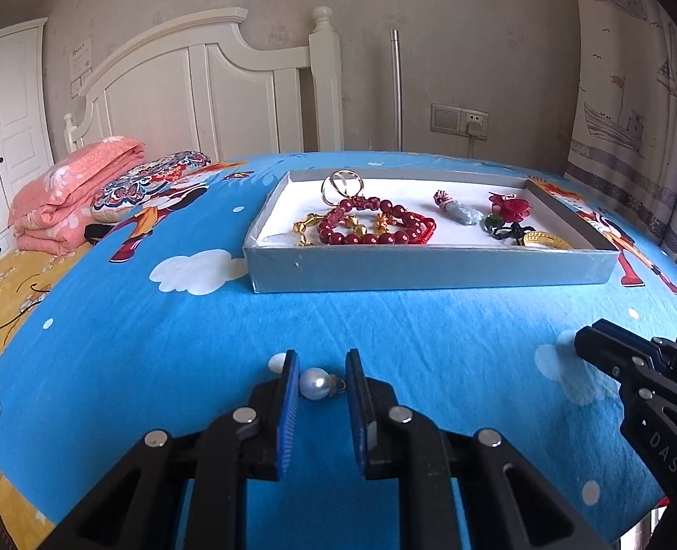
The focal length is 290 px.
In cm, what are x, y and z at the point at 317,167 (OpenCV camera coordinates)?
(-3.0, -16.2, 42.1)

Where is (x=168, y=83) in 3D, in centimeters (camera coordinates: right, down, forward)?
(-60.5, -71.3, 77.2)

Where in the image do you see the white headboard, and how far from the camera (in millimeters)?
(210, 80), 752 millimeters

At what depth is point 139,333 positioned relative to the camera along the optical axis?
0.487 feet

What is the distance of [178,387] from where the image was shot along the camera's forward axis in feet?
0.392

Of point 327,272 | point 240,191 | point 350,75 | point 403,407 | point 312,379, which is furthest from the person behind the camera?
point 350,75

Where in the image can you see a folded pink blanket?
(70, 199)

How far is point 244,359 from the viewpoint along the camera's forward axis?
0.445 ft

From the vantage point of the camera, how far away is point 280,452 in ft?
0.212

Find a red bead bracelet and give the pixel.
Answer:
(372,227)

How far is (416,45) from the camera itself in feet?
2.047

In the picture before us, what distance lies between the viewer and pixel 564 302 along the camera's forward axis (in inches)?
6.31

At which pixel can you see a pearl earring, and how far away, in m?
(316, 383), 0.112 m

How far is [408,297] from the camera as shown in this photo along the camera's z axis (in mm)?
171

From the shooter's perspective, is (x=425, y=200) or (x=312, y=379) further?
(x=425, y=200)

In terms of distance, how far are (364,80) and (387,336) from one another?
832mm

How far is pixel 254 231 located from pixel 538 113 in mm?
914

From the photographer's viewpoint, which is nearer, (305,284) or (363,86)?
(305,284)

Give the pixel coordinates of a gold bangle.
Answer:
(545, 241)

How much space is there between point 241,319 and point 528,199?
13.13 inches

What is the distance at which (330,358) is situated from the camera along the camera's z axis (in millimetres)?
136

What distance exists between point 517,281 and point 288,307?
0.150m

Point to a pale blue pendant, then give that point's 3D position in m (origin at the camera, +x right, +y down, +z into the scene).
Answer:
(460, 211), at (0.110, -0.058, 0.246)
